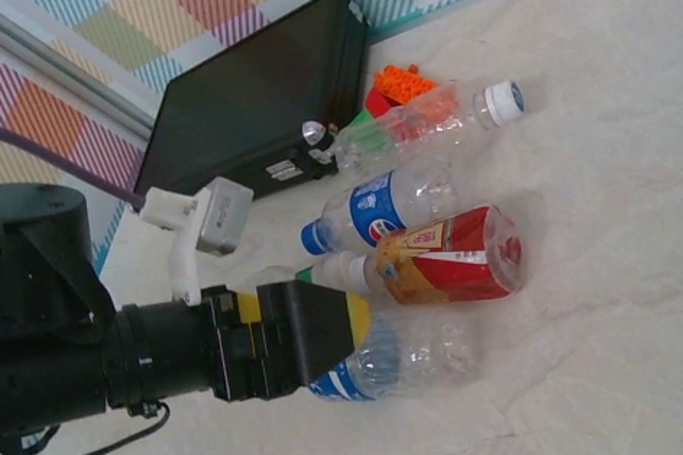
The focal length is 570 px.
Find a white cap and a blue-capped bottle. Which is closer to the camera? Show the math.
White cap: pixel (504, 99), depth ≈ 43.4 cm
Blue-capped bottle: pixel (414, 349), depth ≈ 38.7 cm
Depths: 38.7 < 43.4
Answer: blue-capped bottle
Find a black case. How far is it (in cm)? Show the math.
Pixel: (230, 118)
Endpoints: (138, 190), (364, 63)
Span in the image = √((364 - 138)² + (190 - 63)²) = 259 px
Actual span ≈ 30.2 cm
Depth = focal length × actual span / span in the image = 570 × 30.2 / 259 = 66.5 cm
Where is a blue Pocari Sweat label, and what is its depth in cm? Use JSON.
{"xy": [375, 218], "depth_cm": 44.8}
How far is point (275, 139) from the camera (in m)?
0.542
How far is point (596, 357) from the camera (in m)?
0.361
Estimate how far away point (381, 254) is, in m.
0.420
